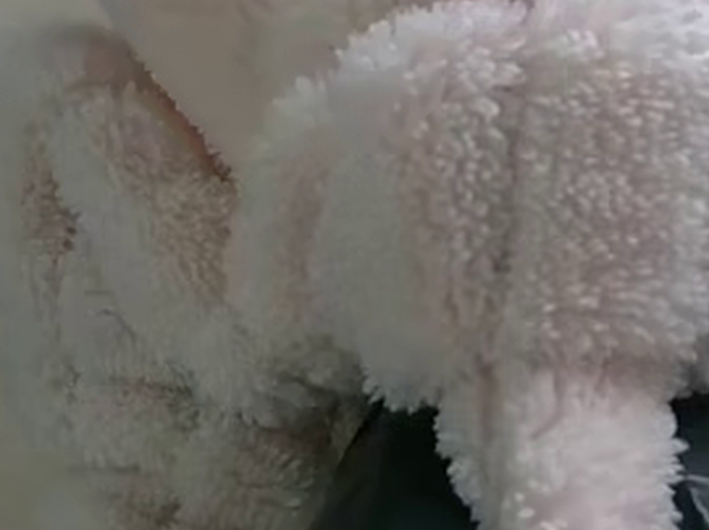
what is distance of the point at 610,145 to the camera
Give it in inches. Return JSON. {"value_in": 2.5}
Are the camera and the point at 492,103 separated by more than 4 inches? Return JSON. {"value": false}
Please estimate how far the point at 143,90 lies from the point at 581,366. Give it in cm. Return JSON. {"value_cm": 5.1}
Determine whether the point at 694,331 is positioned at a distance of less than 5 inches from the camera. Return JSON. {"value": true}
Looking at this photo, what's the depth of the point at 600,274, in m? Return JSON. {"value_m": 0.062}
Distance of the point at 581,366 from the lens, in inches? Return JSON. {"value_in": 2.5}
